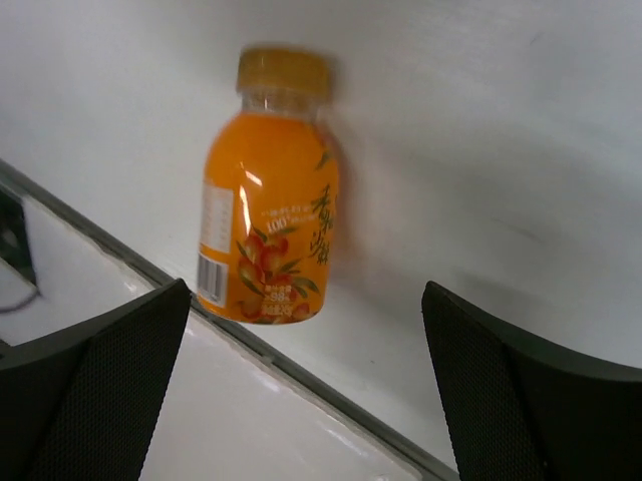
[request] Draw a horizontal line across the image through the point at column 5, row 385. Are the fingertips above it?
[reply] yes
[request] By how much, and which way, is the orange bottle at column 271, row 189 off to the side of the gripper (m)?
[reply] left by 0.014 meters
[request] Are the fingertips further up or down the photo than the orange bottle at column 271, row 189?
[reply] down
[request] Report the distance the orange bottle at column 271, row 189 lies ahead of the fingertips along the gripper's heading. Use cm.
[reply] about 3.3 centimeters
